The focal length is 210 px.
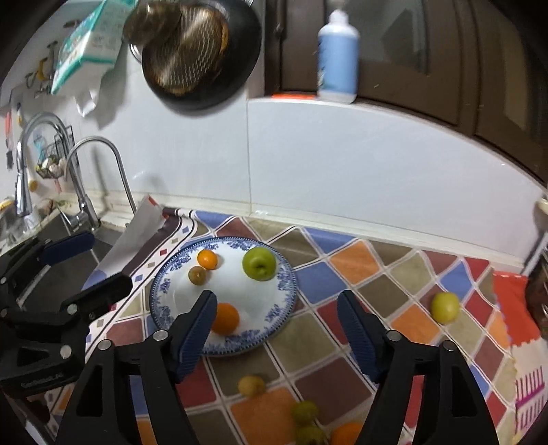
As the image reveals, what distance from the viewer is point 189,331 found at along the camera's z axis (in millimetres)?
77

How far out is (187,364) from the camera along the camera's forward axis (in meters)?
0.067

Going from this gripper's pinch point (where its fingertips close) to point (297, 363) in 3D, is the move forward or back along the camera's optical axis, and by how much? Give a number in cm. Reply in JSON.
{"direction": "forward", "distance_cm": 8.4}

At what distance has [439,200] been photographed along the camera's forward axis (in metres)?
0.276

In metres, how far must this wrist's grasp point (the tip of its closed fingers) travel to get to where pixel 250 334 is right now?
0.136

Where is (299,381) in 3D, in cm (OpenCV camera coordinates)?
(2.5, 16.3, 19.5)

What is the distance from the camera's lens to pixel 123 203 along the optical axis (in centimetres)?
47.6

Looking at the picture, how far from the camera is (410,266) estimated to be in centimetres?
31.1

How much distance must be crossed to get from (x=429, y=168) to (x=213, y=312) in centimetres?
34.3

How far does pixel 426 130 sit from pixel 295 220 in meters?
0.269

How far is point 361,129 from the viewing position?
10.17 inches

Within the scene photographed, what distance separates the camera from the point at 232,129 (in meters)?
0.308

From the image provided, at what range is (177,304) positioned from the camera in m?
0.269

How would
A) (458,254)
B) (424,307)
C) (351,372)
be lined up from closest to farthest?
(351,372) → (424,307) → (458,254)

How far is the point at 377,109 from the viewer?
0.248 metres

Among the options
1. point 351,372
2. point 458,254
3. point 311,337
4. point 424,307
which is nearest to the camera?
point 351,372

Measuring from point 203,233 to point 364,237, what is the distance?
305mm

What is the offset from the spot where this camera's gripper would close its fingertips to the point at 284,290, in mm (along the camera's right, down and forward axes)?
(10, 40, 159)

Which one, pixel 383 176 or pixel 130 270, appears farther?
pixel 130 270

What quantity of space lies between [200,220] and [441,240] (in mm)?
472

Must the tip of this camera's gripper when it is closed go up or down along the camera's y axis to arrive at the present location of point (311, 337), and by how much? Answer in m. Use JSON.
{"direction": "down", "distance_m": 0.091}

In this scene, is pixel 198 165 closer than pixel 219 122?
No

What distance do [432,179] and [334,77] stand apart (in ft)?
0.713

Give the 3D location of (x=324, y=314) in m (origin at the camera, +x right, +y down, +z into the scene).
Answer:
(0.065, 0.107, 0.269)

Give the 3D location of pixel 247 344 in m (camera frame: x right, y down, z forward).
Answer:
(-0.034, 0.126, 0.220)

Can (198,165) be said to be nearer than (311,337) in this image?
No

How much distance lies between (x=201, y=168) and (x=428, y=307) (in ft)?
1.537
